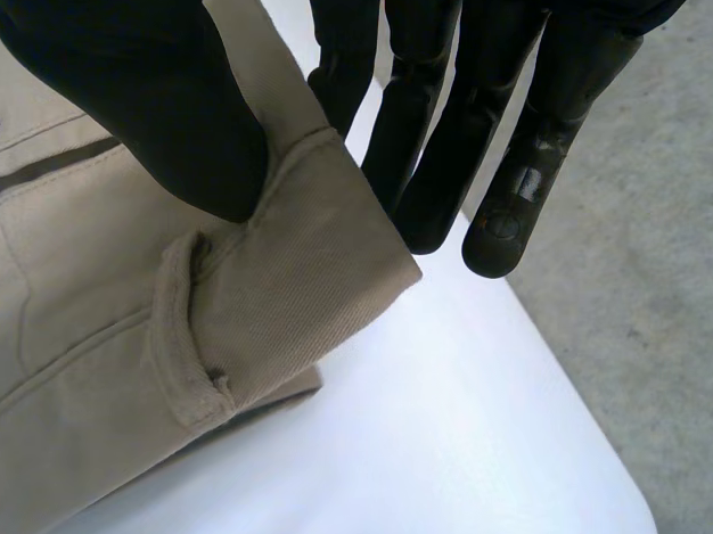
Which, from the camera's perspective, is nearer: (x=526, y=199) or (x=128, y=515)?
(x=526, y=199)

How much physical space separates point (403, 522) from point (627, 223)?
1.502 feet

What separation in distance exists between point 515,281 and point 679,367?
0.735 feet

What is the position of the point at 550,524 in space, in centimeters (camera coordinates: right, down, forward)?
(18.7, 24.9, 43.2)

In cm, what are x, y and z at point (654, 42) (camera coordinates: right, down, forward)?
(34.3, -25.8, 51.1)

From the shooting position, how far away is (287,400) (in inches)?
12.01

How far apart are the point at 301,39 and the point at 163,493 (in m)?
0.588

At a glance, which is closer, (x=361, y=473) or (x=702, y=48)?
(x=361, y=473)

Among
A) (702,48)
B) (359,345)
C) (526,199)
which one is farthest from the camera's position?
(702,48)

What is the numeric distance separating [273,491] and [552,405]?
422mm

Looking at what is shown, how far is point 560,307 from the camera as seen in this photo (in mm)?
629

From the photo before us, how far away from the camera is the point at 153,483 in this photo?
0.744 feet

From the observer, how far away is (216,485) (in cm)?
24.6

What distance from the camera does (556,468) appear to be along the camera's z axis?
49.2 cm

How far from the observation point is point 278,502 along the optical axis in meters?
0.264

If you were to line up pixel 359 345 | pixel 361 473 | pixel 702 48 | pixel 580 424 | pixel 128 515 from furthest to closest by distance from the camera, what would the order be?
pixel 580 424 > pixel 702 48 > pixel 359 345 > pixel 361 473 > pixel 128 515

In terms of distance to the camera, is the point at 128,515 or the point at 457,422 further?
the point at 457,422

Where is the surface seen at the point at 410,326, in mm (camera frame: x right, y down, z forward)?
(54, 59, 446)

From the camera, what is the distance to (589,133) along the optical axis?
1.862ft

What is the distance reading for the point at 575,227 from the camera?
598mm

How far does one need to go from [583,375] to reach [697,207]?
25.9cm

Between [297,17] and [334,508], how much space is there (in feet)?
2.091

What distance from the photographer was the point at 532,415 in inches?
20.25
